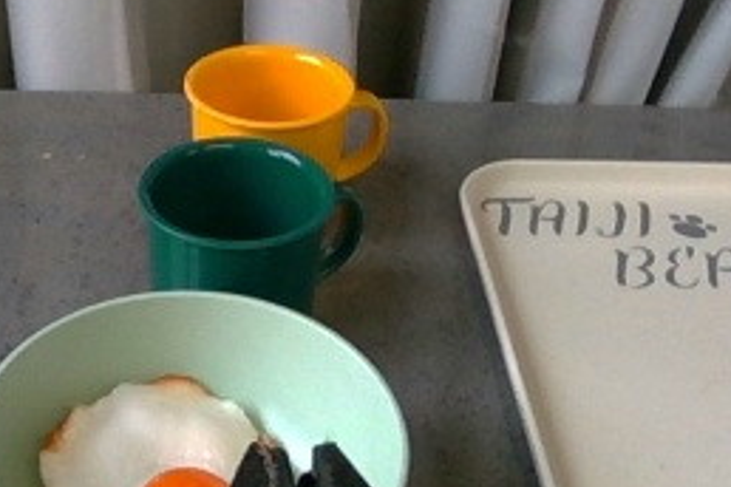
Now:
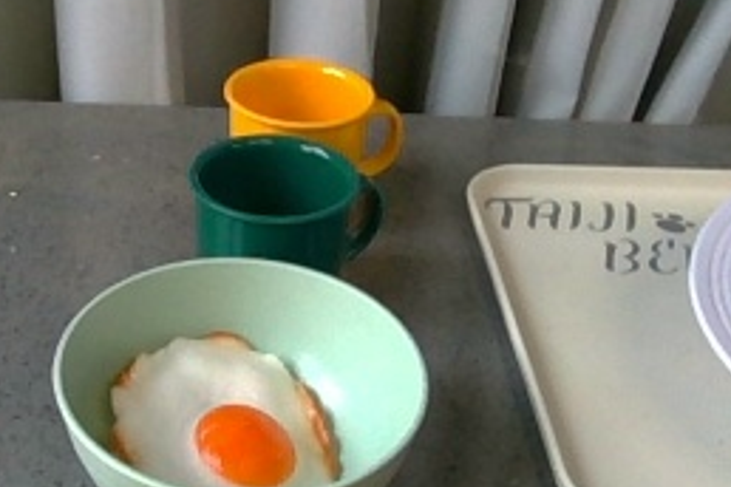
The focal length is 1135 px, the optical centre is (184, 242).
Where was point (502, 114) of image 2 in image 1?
[501, 98]
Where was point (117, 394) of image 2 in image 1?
[46, 460]
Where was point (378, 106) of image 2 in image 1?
[358, 98]
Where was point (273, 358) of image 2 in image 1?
[233, 405]
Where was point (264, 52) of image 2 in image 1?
[237, 31]
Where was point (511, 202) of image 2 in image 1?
[510, 203]
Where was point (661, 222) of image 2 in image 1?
[679, 225]
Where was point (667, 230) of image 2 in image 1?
[685, 235]
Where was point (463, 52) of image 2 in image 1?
[456, 31]
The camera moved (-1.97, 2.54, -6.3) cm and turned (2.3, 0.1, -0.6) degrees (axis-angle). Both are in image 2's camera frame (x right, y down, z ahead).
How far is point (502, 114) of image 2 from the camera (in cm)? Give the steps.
Match in image 1: (501, 98)
Lens distortion: small
Without the rotation = (501, 98) rotated by (-2.3, -0.1, 0.6) degrees = (499, 147)
Shift in y = 147 - 114 = 33 px
Pixels from centre = 147 - 242 = -95 px
Depth = (focal length * move down - pixels from centre * move ahead) / shift = (1135 * 2.54 - (-95) * (-6.3)) / 33 = (2882.9 - 598.5) / 33 = 2284.4 / 33 = 69.2 cm
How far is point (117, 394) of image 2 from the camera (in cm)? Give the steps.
Match in image 1: (46, 460)
Lens distortion: small
Without the rotation = (46, 460) rotated by (-2.3, -0.1, 0.6) degrees = (40, 506)
Shift in y = 506 - 394 = 112 px
Pixels from centre = 506 - 242 = 264 px
Depth = (focal length * move down - pixels from centre * move ahead) / shift = (1135 * 2.54 - 264 * (-6.3)) / 112 = (2882.9 - (-1663.2)) / 112 = 4546.1 / 112 = 40.6 cm
